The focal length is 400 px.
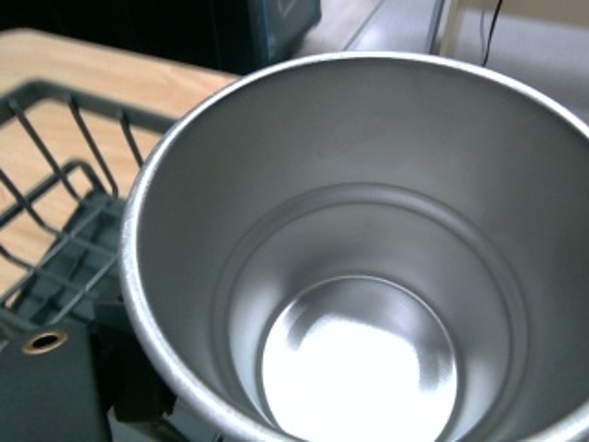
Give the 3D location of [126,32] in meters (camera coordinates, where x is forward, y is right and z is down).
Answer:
(1.223, -0.493, -0.557)

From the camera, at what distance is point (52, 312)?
190mm

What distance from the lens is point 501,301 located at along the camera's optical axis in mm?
76

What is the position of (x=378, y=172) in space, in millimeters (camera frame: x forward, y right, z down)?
(84, 18, -10)

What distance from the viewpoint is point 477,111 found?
67mm

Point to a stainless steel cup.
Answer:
(383,267)

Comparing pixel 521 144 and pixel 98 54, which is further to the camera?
pixel 98 54

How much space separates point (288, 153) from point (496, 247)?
4.5 centimetres

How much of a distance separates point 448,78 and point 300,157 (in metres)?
0.03

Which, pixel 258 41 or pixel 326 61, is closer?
pixel 326 61

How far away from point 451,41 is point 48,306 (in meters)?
1.50

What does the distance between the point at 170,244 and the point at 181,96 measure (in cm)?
32.4

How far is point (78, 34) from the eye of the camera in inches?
48.23

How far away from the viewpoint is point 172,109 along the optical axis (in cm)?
34.5

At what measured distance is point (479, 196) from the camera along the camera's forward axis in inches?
2.94

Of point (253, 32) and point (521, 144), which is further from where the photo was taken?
point (253, 32)

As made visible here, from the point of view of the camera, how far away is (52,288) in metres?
0.19

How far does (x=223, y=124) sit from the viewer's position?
0.227ft
